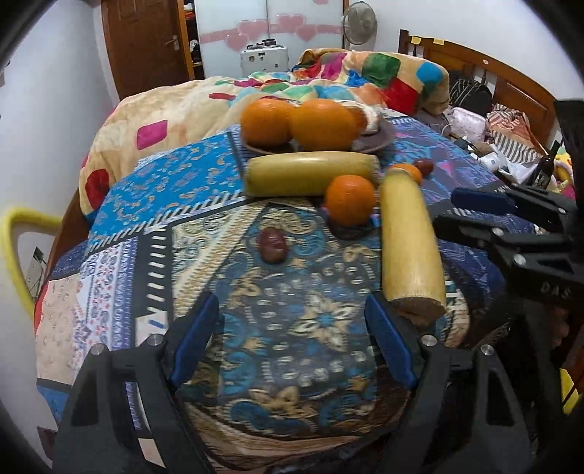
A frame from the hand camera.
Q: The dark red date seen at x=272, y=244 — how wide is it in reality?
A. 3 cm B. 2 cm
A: B. 2 cm
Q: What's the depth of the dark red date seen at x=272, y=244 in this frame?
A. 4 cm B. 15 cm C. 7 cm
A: B. 15 cm
